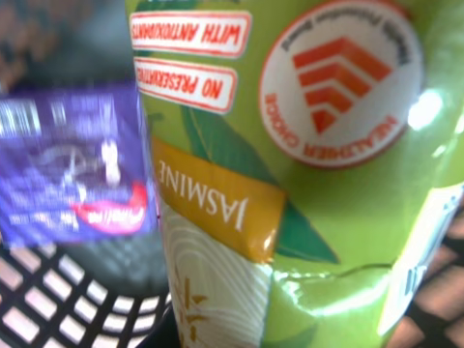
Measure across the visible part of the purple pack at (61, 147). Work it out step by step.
True span ≈ 11.8 cm
Opposite edges: (55, 90), (71, 242)
Span in pixels = √((71 − 55)² + (242 − 90)²) = 153 px
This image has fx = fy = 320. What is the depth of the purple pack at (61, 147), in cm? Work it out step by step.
Depth = focal length × true span / span in pixels = 320 × 11.8 / 153 = 24.7 cm
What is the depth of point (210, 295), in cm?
6.4
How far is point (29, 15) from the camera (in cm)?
21.7
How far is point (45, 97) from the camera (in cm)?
22.8
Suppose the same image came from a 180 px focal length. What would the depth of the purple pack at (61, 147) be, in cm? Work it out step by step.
Depth = focal length × true span / span in pixels = 180 × 11.8 / 153 = 13.9 cm
